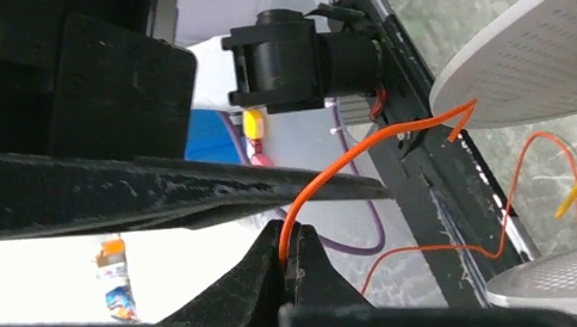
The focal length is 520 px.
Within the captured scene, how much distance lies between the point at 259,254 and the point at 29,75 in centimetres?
8.3

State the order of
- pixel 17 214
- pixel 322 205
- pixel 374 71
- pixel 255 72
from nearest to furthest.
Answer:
pixel 17 214 < pixel 255 72 < pixel 374 71 < pixel 322 205

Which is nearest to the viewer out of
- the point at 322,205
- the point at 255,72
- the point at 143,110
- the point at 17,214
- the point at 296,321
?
the point at 296,321

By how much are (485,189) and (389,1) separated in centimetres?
20.4

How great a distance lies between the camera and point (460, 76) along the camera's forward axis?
136mm

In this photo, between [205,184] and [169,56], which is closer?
[205,184]

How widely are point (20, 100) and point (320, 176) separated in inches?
3.28

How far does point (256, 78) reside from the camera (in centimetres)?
44.0

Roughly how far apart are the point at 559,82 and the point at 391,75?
1.095 ft

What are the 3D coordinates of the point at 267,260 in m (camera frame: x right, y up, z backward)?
(-0.004, -0.019, -0.104)

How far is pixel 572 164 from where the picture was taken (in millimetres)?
326

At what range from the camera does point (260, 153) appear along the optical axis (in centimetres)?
86.9

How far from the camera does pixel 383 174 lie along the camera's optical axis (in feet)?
1.755

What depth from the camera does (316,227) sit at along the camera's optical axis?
71.3cm

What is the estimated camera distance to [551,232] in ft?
1.145

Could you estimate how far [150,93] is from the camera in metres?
0.162

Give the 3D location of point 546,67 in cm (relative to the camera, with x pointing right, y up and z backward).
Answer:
(7.2, 2.7, -14.0)

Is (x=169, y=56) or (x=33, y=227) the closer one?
(x=33, y=227)

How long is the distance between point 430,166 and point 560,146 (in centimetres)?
13.9

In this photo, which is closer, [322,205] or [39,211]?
[39,211]

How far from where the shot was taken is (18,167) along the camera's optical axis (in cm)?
11.6

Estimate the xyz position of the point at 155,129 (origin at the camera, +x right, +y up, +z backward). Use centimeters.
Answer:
(-4.2, 1.1, -16.6)

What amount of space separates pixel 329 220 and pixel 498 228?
29.7 centimetres
